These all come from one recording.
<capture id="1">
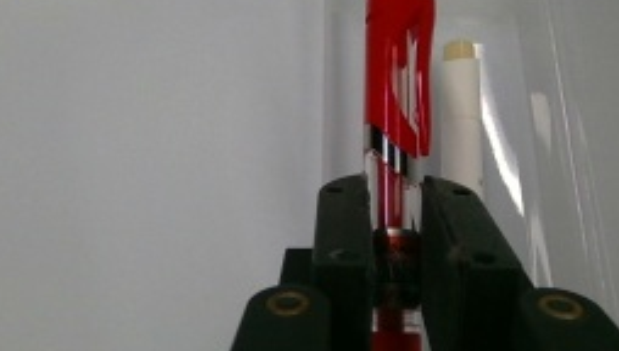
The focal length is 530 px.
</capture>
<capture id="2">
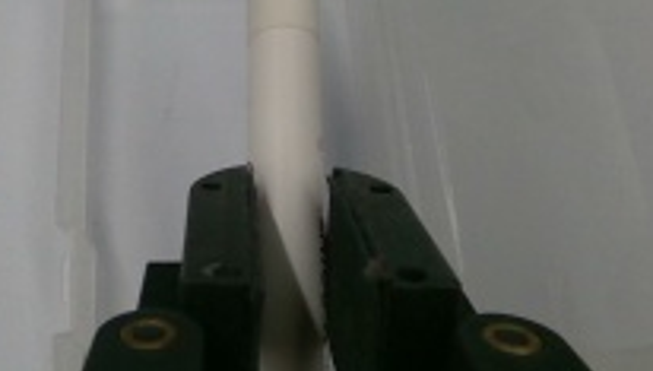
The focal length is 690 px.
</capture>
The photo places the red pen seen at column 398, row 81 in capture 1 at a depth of 4.0 inches.
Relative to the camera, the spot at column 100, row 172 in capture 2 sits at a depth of 6.1 inches.
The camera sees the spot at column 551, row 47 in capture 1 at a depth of 7.1 inches.
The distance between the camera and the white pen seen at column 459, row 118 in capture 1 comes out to 6.2 inches.
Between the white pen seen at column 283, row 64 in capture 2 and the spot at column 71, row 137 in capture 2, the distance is 2.9 inches.
